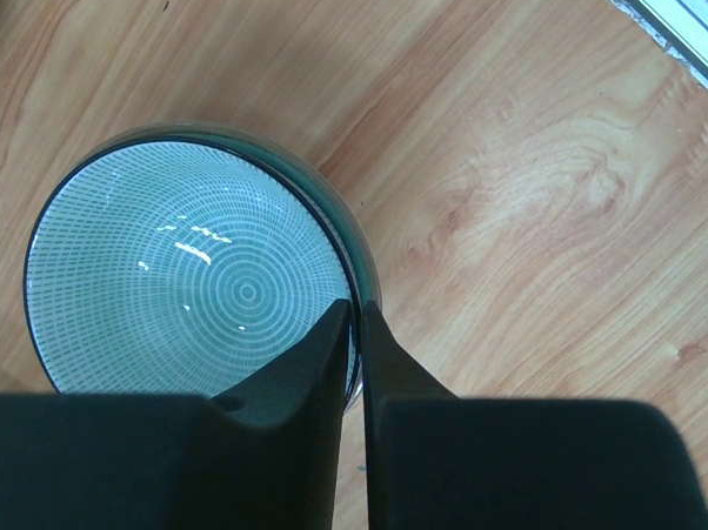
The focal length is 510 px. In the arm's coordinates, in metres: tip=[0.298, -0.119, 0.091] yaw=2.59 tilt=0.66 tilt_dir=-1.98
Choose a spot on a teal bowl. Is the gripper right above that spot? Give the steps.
Teal bowl: at (198, 248)
Where the gripper would land: (381, 254)
Gap right in the image ≈ -0.063 m
Gap up in the image ≈ 0.011 m
Image right, in the arm's axes = (cos(yaw), sin(yaw)) = (cos(2.59), sin(2.59)) = (-0.852, 0.524)
Image up, in the arm's axes = (-sin(yaw), cos(yaw)) = (-0.524, -0.852)
Move = gap right × image right + gap up × image up = -0.063 × (-0.852, 0.524) + 0.011 × (-0.524, -0.852) = (0.048, -0.042) m
Target = tip + move = (0.298, -0.119) + (0.048, -0.042) = (0.346, -0.161) m
Length of the move = √(0.048² + (-0.042)²) = 0.064 m
Lined up (within 0.02 m)? 0.064 ≥ 0.02, so no
